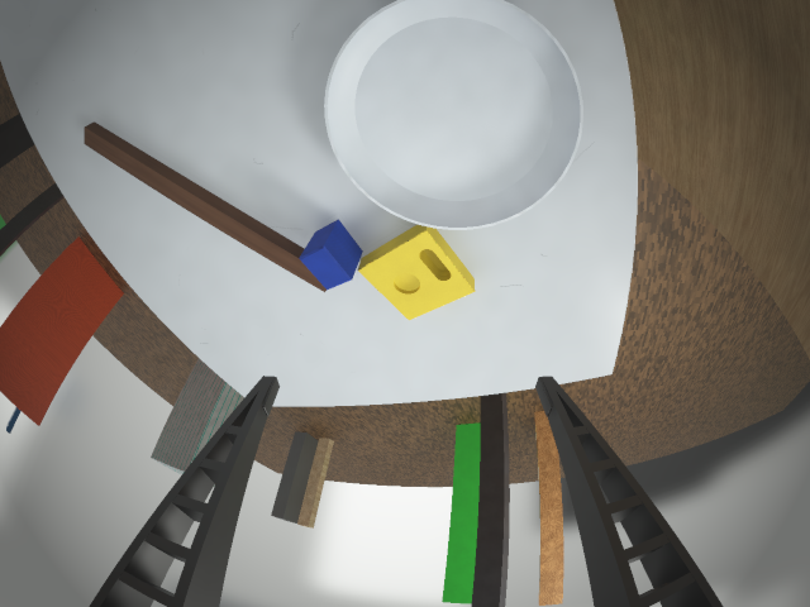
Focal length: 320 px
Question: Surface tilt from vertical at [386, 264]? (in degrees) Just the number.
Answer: 90

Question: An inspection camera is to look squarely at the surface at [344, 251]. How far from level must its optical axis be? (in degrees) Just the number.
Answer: 0

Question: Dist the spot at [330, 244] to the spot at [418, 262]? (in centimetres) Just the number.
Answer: 6.2

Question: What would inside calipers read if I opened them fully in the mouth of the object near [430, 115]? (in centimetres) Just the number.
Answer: 14.1

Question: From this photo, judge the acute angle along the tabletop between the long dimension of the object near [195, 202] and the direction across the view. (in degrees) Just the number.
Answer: 36

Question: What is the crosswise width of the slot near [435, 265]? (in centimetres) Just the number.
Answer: 1.1

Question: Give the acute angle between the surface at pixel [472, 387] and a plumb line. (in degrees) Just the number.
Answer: 90

